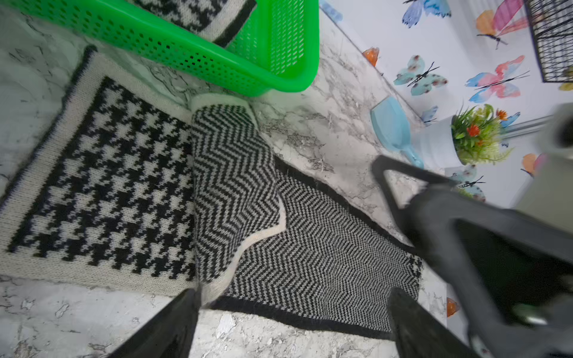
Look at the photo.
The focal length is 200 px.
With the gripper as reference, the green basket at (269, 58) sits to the left.
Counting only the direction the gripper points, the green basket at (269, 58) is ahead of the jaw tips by 0.32 meters.
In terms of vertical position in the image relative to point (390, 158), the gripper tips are further down.
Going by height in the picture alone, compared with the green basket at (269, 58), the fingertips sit lower.
